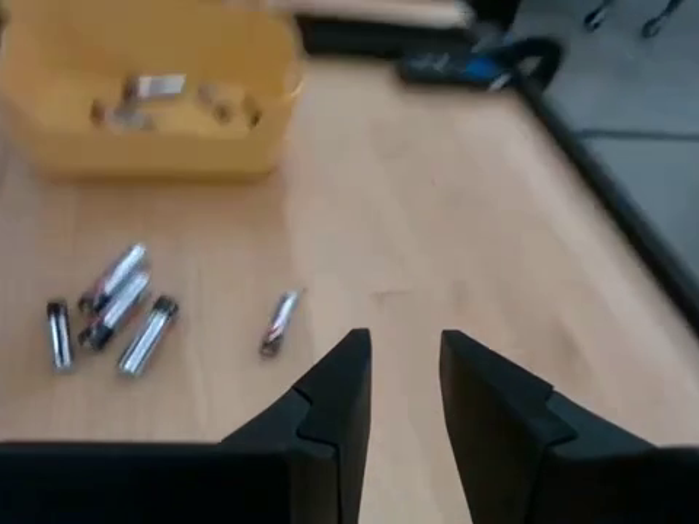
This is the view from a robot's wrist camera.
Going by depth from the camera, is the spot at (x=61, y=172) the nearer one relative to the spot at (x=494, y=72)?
Yes
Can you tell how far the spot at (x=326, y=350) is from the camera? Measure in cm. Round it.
29 cm
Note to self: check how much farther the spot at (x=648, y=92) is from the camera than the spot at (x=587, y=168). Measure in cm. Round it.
227 cm
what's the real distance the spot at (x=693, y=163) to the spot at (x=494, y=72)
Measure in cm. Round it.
237 cm
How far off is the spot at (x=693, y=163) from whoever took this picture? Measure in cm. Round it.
229 cm
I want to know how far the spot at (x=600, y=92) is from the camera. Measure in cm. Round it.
260 cm
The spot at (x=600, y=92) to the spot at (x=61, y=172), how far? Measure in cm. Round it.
293 cm
